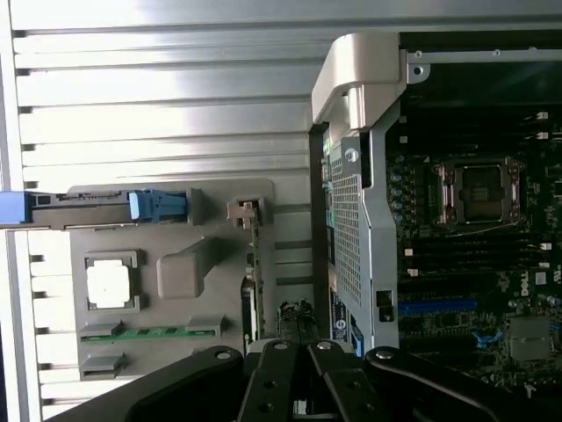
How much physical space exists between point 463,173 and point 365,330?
22.5 cm

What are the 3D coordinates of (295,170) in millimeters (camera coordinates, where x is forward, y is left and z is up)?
(378, -17, 49)

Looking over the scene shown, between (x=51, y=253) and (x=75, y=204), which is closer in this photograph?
(x=75, y=204)

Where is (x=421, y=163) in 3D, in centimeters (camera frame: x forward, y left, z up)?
(36.3, -14.8, 5.5)

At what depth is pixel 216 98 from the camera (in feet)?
1.22

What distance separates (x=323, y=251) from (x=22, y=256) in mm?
326

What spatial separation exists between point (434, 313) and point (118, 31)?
17.90 inches

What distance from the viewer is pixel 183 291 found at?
0.766ft

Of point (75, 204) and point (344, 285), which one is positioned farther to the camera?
point (344, 285)

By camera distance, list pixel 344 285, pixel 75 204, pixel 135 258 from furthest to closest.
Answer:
1. pixel 135 258
2. pixel 344 285
3. pixel 75 204

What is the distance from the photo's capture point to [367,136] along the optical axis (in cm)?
22.7

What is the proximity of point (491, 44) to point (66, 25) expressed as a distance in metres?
0.41

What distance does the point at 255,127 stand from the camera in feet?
1.23

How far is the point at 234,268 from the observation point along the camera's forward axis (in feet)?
1.23

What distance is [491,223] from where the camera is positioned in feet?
1.20

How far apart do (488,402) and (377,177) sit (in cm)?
16.4

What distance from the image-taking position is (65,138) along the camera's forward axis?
37.0 cm

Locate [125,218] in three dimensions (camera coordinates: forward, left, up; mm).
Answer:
(220, 99, -2)

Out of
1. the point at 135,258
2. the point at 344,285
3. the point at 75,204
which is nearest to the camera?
the point at 75,204

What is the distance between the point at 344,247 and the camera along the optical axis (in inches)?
11.23

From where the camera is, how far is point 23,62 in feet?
1.21

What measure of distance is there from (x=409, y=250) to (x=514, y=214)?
12.4cm
